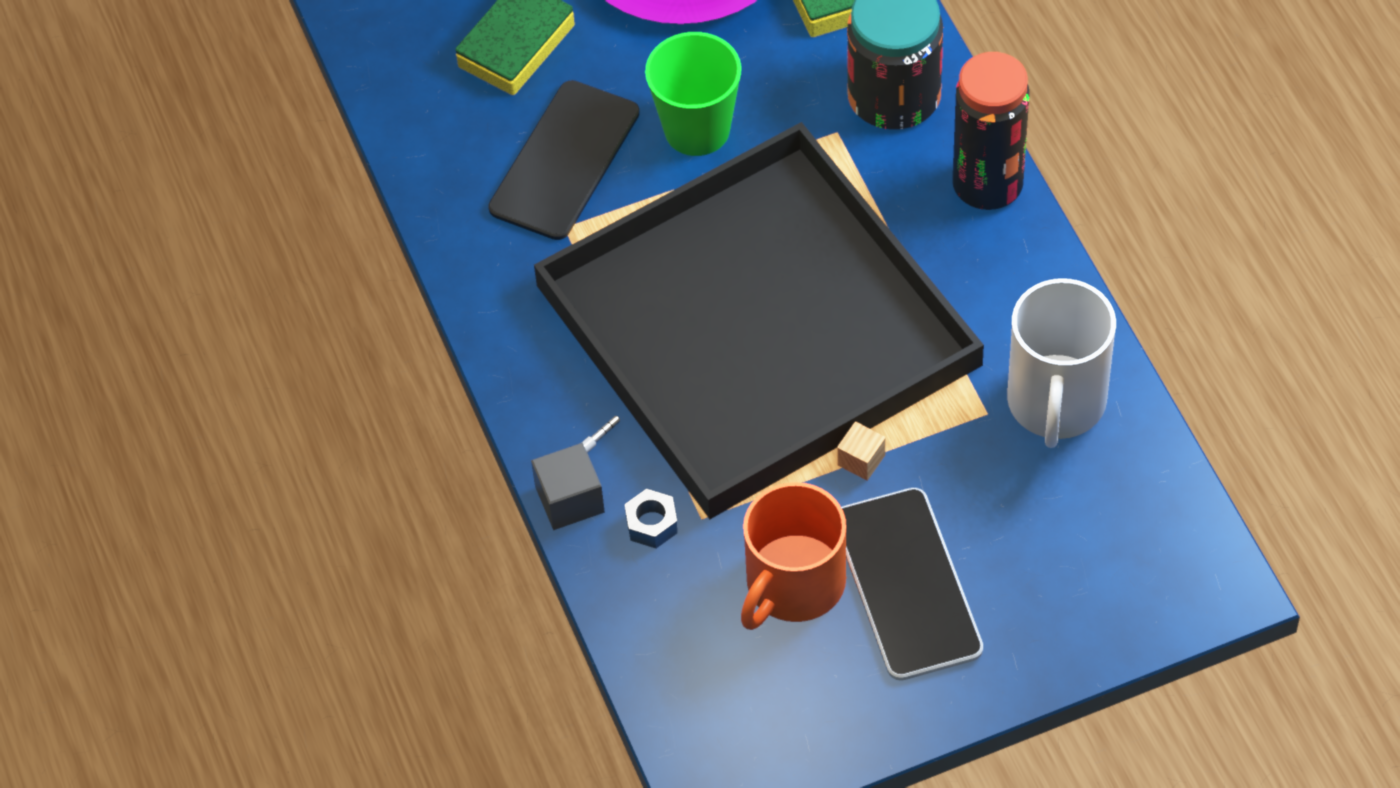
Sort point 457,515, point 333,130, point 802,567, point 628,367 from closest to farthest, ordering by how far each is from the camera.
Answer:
point 802,567
point 628,367
point 457,515
point 333,130

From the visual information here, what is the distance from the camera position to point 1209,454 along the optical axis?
371.6cm

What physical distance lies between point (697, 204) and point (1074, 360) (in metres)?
0.35

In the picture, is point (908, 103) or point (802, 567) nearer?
point (802, 567)

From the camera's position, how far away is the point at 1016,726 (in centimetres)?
267.0

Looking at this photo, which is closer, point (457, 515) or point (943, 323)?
point (943, 323)

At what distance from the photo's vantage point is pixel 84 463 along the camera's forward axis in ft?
12.35

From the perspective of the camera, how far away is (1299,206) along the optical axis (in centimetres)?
388.5

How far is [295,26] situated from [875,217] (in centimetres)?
137.1

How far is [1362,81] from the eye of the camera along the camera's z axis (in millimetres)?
3975

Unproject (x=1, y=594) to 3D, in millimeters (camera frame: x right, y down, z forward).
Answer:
(-744, 214, 3681)

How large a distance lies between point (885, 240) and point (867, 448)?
20.7 cm

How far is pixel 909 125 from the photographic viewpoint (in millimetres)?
2970

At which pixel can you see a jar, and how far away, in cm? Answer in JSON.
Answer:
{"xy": [894, 61], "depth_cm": 289.6}

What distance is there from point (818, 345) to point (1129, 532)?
30.5 cm

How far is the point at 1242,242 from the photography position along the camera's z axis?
3.86 m

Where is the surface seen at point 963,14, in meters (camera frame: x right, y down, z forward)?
(0.309, -0.445, 4.050)

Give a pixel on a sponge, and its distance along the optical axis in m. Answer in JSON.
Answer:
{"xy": [514, 41], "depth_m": 3.014}

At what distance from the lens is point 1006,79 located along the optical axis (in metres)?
2.82
